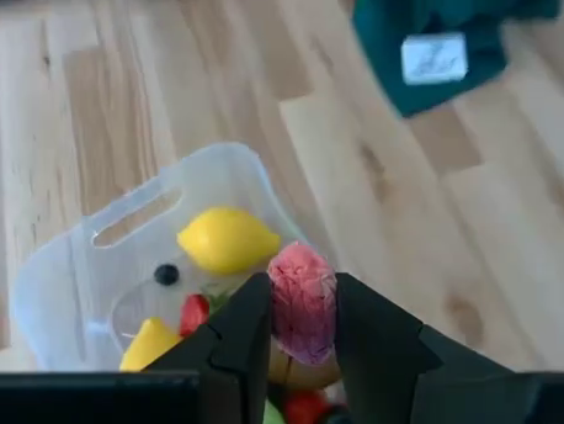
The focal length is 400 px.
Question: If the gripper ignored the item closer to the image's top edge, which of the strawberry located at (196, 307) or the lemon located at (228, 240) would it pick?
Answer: The strawberry

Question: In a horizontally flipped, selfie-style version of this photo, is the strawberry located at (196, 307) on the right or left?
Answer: Right

